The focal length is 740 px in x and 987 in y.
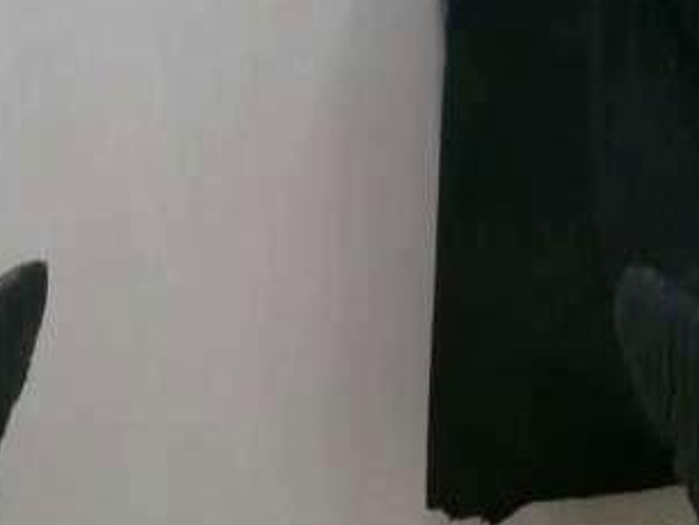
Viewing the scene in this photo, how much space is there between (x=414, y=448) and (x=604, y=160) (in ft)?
0.655

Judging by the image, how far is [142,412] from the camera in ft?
1.700

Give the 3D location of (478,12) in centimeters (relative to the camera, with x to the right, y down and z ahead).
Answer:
(6.9, -10.1, 41.2)

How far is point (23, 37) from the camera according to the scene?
468mm

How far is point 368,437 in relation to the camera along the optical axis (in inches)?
21.06

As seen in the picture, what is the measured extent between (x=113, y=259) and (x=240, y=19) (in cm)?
15.0

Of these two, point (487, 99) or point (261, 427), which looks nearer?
point (487, 99)

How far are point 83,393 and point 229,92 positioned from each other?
0.633 feet

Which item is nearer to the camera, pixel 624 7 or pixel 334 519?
pixel 624 7

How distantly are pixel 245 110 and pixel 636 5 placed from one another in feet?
0.780

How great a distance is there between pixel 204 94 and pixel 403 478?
0.818ft

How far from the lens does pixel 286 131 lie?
49.3 cm

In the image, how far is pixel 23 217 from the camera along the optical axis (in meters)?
0.488

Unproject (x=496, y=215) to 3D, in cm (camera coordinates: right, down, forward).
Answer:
(8.3, -1.9, 43.5)

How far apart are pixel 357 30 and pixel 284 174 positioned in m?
0.085

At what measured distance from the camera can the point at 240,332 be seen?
1.686 ft

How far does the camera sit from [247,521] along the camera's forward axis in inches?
21.22

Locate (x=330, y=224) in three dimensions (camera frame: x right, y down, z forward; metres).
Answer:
(-0.014, -0.018, 0.506)

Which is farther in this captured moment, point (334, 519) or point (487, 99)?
point (334, 519)

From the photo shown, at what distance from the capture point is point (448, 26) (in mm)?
414

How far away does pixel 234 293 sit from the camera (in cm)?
50.9
